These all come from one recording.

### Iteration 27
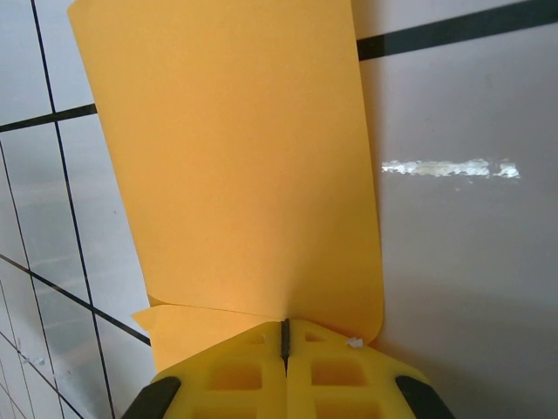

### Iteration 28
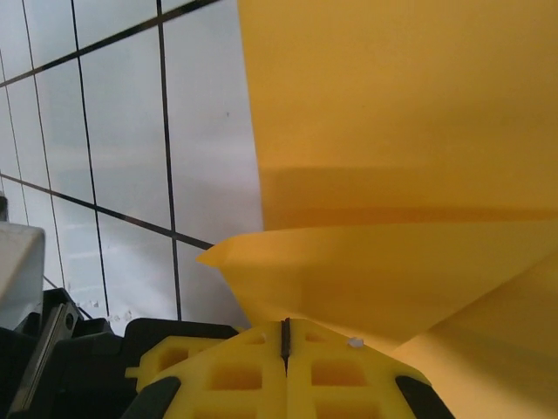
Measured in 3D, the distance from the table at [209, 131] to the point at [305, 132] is 5cm.
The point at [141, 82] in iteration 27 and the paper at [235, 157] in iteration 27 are 4cm apart.
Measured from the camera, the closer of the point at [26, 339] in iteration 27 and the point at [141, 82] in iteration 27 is the point at [141, 82] in iteration 27.
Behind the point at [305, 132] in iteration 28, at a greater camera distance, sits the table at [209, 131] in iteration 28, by 3cm.
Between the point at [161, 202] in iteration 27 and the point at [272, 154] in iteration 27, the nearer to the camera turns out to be the point at [272, 154] in iteration 27.
